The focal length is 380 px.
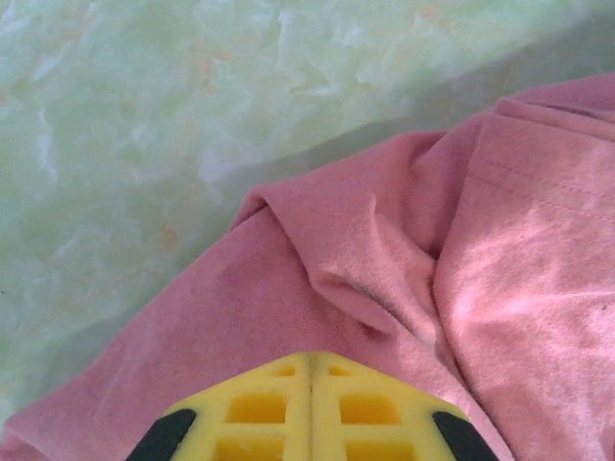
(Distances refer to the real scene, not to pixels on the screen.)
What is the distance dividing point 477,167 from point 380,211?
0.122 feet

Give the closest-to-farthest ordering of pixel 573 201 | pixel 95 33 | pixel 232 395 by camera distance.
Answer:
pixel 232 395
pixel 573 201
pixel 95 33

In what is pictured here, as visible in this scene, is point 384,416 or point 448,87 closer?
point 384,416

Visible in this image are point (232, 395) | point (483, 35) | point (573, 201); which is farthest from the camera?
point (483, 35)

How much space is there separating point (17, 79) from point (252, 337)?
0.201 m

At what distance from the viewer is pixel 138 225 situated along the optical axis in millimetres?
196

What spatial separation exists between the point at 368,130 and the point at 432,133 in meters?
0.035

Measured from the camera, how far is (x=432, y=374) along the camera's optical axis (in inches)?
5.47

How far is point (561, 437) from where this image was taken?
0.146 metres

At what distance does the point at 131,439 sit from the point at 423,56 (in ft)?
0.706

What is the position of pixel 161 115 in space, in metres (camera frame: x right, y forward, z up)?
(-0.077, 0.199, 0.061)

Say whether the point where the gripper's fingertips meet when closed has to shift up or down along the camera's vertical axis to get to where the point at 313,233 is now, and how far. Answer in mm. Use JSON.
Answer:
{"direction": "up", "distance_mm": 28}

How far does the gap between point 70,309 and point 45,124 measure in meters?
0.103

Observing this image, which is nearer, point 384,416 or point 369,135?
point 384,416

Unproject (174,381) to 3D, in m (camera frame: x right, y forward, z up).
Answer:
(-0.055, 0.154, -0.062)

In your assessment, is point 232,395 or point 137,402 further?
point 137,402

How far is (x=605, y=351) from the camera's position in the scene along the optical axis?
15.1 centimetres

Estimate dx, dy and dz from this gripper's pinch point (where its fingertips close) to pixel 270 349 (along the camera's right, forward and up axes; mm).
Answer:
(-16, 52, -17)

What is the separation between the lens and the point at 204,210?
19.2 centimetres

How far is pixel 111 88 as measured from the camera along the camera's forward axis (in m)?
0.204

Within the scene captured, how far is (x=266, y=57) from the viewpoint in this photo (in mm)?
193

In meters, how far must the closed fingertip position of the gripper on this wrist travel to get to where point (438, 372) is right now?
0.069

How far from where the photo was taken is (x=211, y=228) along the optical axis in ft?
0.626

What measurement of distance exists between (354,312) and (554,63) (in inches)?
5.87

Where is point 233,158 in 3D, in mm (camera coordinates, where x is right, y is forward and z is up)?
(-37, 192, 36)

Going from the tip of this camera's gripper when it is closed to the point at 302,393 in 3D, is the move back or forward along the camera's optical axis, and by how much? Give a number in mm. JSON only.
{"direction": "back", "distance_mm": 25}

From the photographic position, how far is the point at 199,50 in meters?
0.198
